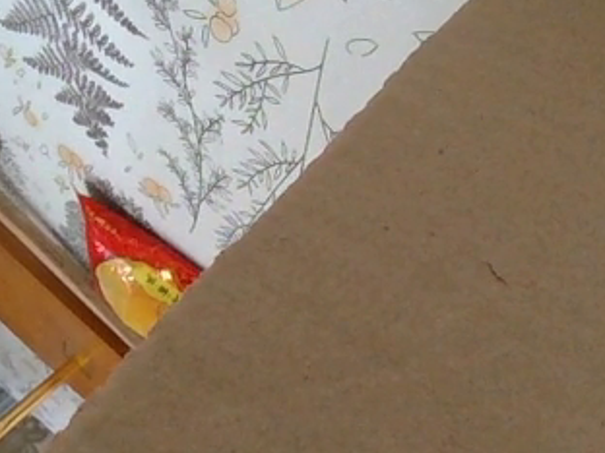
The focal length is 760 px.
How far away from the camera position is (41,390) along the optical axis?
1.531 ft

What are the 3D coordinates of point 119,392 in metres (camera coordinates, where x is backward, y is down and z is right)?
(-0.076, 0.017, -0.019)

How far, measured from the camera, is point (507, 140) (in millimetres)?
106

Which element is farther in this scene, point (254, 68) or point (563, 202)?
point (254, 68)

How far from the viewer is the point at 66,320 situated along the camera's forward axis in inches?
17.75

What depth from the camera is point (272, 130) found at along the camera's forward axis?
0.852 feet

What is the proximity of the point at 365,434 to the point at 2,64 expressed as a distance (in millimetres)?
321

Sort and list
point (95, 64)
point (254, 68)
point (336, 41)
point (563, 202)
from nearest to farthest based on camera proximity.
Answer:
1. point (563, 202)
2. point (336, 41)
3. point (254, 68)
4. point (95, 64)

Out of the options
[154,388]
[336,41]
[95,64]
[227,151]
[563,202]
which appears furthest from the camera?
[95,64]

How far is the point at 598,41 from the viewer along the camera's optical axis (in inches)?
4.89

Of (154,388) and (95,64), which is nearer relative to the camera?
(154,388)

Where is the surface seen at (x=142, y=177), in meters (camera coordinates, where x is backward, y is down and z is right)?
(-0.333, -0.021, -0.070)

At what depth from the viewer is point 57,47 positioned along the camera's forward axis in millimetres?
314

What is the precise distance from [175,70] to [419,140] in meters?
0.18

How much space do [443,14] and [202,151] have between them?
0.414ft

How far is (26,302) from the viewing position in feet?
1.56

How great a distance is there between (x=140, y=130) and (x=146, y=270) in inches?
3.05

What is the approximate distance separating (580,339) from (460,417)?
18 millimetres

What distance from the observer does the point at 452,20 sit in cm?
12.4

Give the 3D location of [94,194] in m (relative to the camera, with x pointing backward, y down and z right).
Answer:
(-0.370, -0.015, -0.101)

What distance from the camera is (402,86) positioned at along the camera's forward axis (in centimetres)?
11.1

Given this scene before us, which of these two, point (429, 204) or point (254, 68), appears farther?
point (254, 68)

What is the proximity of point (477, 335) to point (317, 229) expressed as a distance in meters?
0.02
